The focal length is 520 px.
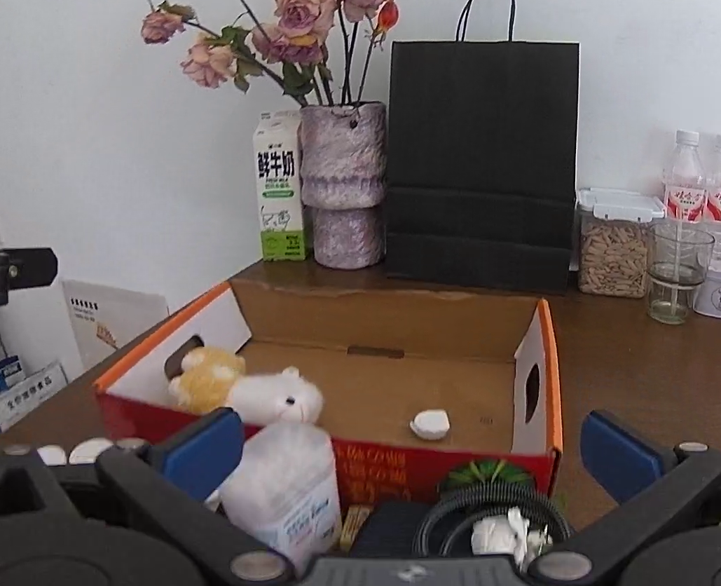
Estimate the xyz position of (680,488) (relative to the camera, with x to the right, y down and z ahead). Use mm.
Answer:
(50, 31, 67)

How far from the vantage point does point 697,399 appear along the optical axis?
41.1 cm

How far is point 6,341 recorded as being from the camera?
159.6cm

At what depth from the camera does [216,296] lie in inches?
21.00

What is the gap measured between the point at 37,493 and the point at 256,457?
0.697ft

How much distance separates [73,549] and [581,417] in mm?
434

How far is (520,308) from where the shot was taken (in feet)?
1.580

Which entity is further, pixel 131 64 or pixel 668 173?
pixel 131 64

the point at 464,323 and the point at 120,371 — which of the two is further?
the point at 464,323

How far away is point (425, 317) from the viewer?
51.3 centimetres

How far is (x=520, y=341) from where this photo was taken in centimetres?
49.5

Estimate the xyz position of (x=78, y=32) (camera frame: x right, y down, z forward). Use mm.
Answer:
(-676, -598, 980)

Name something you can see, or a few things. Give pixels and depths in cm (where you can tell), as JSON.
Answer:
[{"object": "glass", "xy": [680, 274]}, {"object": "white plastic bottle", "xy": [287, 492], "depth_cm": 25.4}]

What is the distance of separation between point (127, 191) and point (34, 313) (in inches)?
27.46

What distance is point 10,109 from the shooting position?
1.174 m

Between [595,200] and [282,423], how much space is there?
1.724ft

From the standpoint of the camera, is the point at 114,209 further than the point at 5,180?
No

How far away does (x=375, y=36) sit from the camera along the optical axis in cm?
53.8
